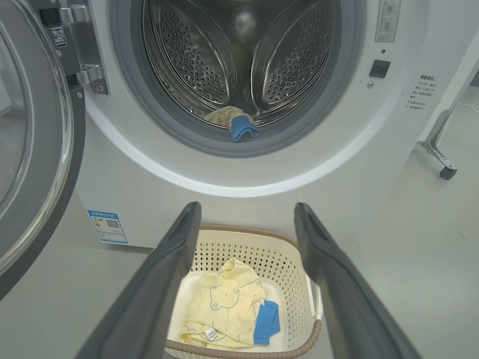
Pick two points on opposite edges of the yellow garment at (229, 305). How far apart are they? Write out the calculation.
Physical size ≈ 13.3 cm
Endpoints: (192, 296), (258, 313)
Size in the image = √((258 - 192)² + (313 - 296)²) = 68 px
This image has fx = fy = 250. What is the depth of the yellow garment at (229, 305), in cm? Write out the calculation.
Distance from the camera = focal length × physical size / size in the image = 250 × 13.3 / 68 = 48.9 cm
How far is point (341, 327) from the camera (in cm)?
6.3
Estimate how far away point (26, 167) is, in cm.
24.0
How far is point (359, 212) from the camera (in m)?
0.466
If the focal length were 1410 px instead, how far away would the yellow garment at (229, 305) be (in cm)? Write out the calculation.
Distance from the camera = focal length × physical size / size in the image = 1410 × 13.3 / 68 = 275.8 cm
